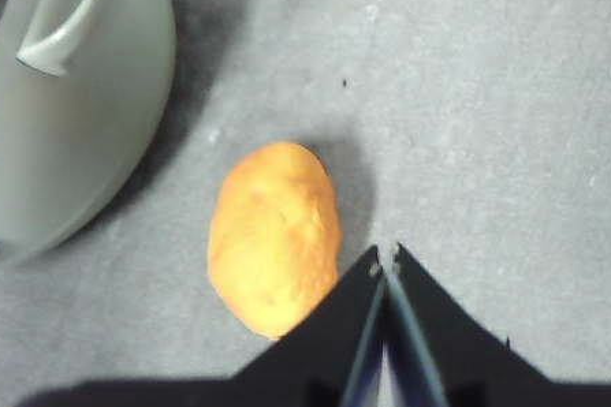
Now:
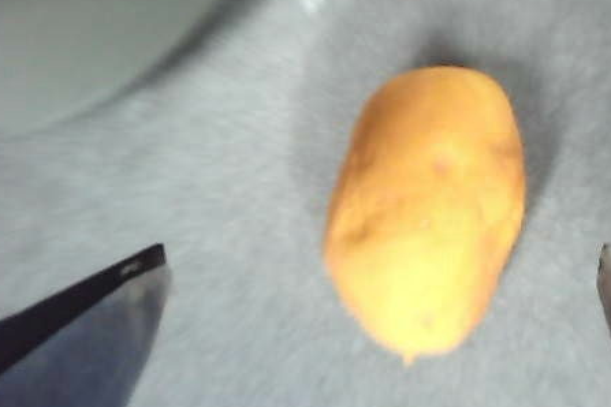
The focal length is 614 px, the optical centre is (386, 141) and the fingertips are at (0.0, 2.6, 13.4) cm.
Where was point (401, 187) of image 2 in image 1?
[235, 214]
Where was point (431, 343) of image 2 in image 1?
[278, 317]
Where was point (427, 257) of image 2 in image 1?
[254, 253]
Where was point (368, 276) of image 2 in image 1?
[224, 274]
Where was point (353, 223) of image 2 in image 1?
[214, 247]
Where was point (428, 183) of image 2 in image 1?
[249, 208]
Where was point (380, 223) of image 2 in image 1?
[226, 239]
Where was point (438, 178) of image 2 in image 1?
[254, 203]
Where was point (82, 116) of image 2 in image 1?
[83, 245]
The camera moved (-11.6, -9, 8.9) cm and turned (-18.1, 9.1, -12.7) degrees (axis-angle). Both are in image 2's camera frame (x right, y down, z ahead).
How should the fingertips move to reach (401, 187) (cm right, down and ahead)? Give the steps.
Match in image 1: (235, 214)
Lens distortion: small
Corrected for the turn = (235, 214) rotated by (18.1, -9.1, 12.7) degrees = (131, -32)
Parallax in x = 131 − 401 = -270 px
Pixels from centre = 131 − 386 = -255 px
Depth = (focal length × move right − pixels from centre × move ahead) ÷ parallax = (614 × (-11.6) − (-255) × 8.9) ÷ (-270) = (-7122.4 − (-2269.5)) ÷ (-270) = -4852.9 ÷ (-270) = 18.0 cm
Right of the camera = (x − centre x) × depth ÷ focal length = (401 − 386) × 18.0 ÷ 614 = 0.4 cm
Down from the camera = (y − centre y) × depth ÷ focal length = (187 − 141) × 18.0 ÷ 614 = 1.3 cm
From the fingertips = (right, down, depth) − fingertips = (0.4, 1.3, 18.0) − (0.0, 2.6, 13.4) = (0.4, -1.3, 4.6) cm
Between the fingers? no
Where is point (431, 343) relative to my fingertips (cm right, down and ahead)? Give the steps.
Match in image 1: (278, 317)
Lens distortion: small
Corrected for the turn = (278, 317) rotated by (18.1, -9.1, 12.7) degrees = (164, 84)
Parallax in x = 164 − 431 = -267 px
Pixels from centre = 164 − 386 = -222 px
Depth = (focal length × move right − pixels from centre × move ahead) ÷ parallax = (614 × (-11.6) − (-222) × 8.9) ÷ (-267) = (-7122.4 − (-1975.8)) ÷ (-267) = -5146.6 ÷ (-267) = 19.3 cm
Right of the camera = (x − centre x) × depth ÷ focal length = (431 − 386) × 19.3 ÷ 614 = 1.4 cm
Down from the camera = (y − centre y) × depth ÷ focal length = (343 − 141) × 19.3 ÷ 614 = 6.3 cm
From the fingertips = (right, down, depth) − fingertips = (1.4, 6.3, 19.3) − (0.0, 2.6, 13.4) = (1.4, 3.7, 5.9) cm
Between the fingers? no
